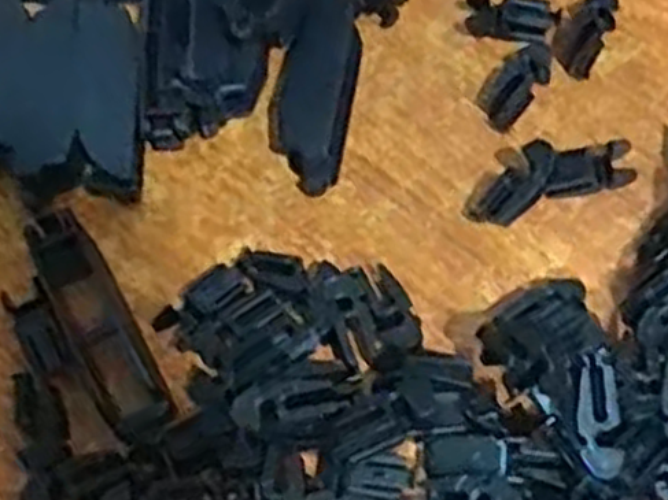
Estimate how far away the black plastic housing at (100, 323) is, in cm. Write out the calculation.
Opposite edges: (44, 211), (148, 433)
Actual span ~ 6.8 cm
Span in pixels = sqrt((148 - 44)**2 + (433 - 211)**2) = 245 px
Focal length ~ 1000 px
Depth = focal length * actual span / span in pixels = 1000 * 6.8 / 245 = 27.8 cm
